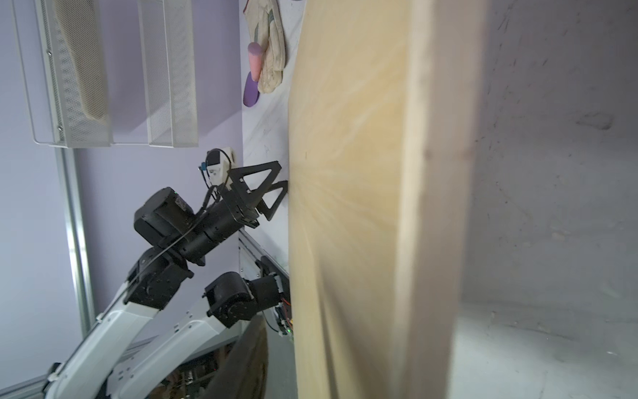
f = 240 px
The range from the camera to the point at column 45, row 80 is 47.1 centimetres.
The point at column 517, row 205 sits 19.4 centimetres from the camera.
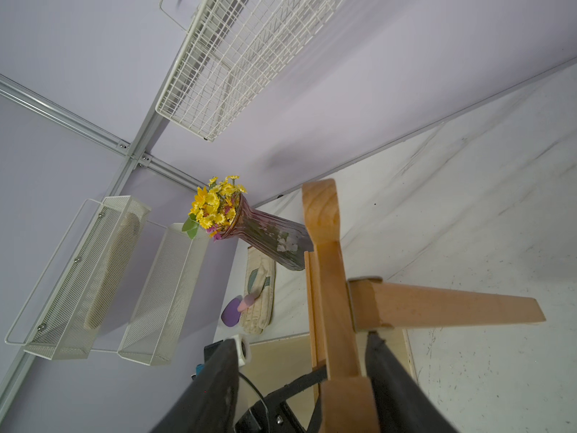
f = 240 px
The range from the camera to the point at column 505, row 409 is 25.4 centimetres.
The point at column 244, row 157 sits 69.1 centimetres from the camera.
